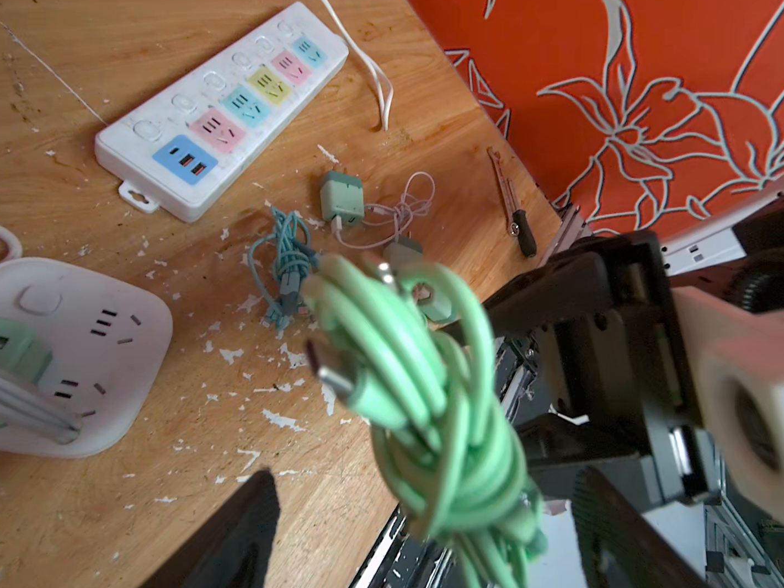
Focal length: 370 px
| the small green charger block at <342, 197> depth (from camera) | 39 cm |
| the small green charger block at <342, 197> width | 4 cm |
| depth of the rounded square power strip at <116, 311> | 24 cm |
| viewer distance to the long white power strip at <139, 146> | 28 cm |
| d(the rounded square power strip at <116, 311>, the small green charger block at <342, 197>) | 21 cm |
